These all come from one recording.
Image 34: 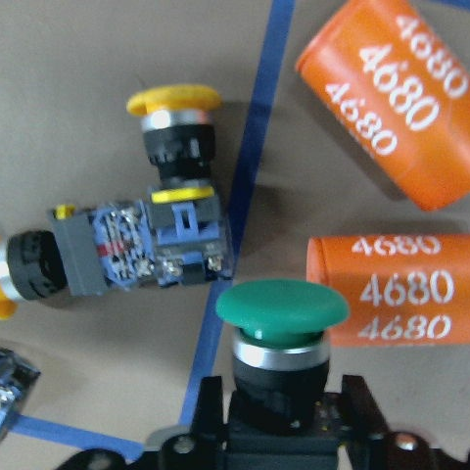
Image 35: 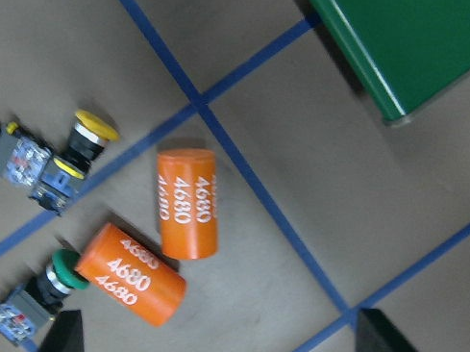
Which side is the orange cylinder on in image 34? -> right
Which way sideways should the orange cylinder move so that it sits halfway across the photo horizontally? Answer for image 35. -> right
